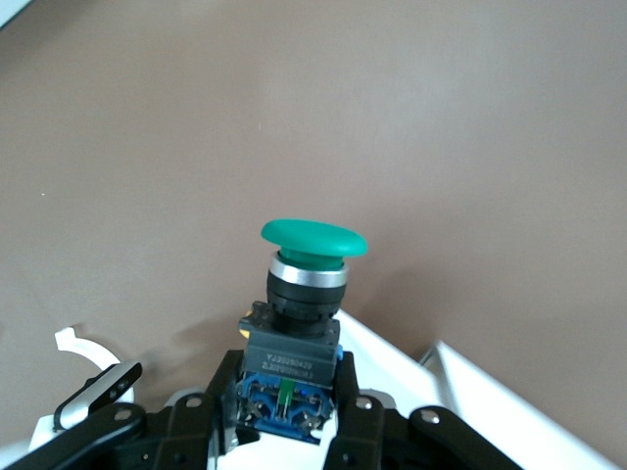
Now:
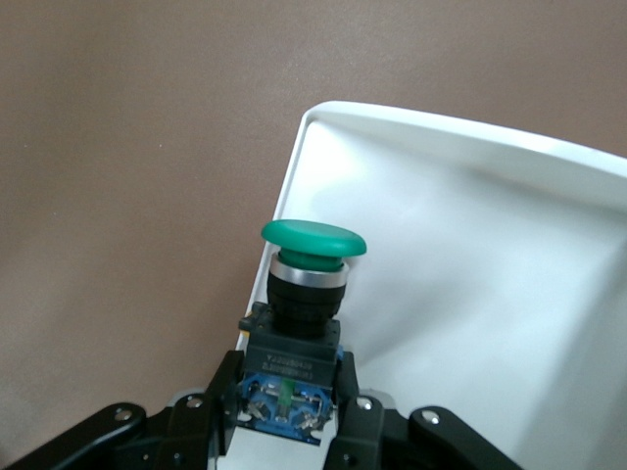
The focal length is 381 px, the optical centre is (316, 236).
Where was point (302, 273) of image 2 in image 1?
moved
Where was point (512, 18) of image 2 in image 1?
[456, 259]
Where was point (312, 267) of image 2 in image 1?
moved
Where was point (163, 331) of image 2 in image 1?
[237, 344]
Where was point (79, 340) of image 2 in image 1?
[195, 333]
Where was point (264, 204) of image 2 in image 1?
hidden
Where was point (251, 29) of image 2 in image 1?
[326, 222]
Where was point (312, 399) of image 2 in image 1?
moved
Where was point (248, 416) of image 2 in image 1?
moved
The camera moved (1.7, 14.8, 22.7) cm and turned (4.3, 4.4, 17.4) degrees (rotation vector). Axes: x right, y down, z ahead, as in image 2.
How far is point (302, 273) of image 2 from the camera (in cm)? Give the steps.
Same point in image 1: it moved, so can't triangulate
Depth by eye ≈ 13.6 cm
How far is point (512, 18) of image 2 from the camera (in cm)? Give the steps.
Same point in image 1: (456, 259)
Lens distortion: small
Corrected for the turn = (456, 259) rotated by (-4.3, -4.4, -17.4) degrees = (429, 249)
Shift in y = 249 − 18 = 231 px
Pixels from centre = 249 − 236 = 13 px
Depth = (focal length × move down − pixels from centre × move ahead) ÷ shift = (381 × 14.8 − 13 × 22.7) ÷ 231 = (5638.8 − 295.1) ÷ 231 = 5343.7 ÷ 231 = 23.1 cm
